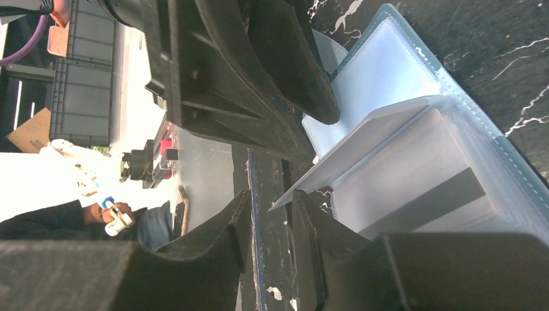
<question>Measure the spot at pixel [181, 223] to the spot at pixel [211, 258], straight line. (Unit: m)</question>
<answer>Close to 0.612 meters.</answer>
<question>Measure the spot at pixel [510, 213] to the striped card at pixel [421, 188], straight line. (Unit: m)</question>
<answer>Close to 0.039 meters.</answer>
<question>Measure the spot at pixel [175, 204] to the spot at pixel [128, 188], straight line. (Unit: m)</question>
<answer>Close to 0.566 meters.</answer>
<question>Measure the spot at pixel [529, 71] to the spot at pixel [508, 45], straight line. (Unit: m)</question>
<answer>Close to 0.015 meters.</answer>
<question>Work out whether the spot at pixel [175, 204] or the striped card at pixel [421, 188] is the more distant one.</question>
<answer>The spot at pixel [175, 204].</answer>
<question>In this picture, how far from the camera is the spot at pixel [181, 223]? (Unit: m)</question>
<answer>Approximately 0.624 meters.</answer>
